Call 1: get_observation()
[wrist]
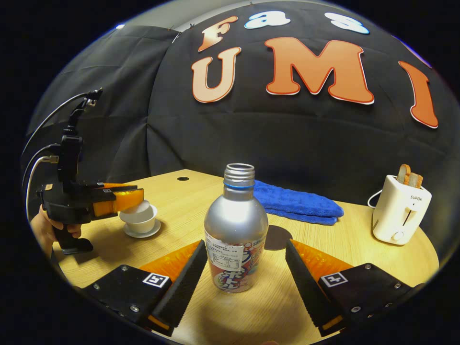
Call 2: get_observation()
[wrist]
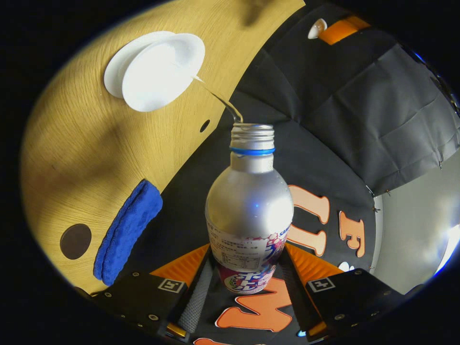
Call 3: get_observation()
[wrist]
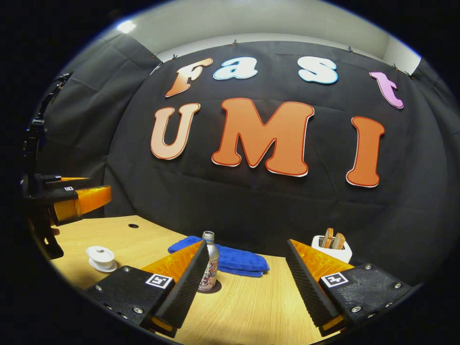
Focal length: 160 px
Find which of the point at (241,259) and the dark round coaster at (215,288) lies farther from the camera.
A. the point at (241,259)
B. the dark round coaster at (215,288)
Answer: A
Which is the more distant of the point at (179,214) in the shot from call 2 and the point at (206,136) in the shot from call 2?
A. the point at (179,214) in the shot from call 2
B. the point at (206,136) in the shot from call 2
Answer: B
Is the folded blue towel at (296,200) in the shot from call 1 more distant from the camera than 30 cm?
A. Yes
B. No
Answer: A
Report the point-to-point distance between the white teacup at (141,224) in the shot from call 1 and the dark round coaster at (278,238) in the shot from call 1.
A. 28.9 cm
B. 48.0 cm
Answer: A
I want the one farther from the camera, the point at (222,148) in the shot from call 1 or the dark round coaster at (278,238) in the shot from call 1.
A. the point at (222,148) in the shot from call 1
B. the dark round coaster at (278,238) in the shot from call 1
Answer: A
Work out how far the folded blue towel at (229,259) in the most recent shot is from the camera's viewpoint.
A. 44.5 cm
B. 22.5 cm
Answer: A
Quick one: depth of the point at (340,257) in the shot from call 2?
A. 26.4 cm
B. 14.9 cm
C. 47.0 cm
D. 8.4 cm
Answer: C
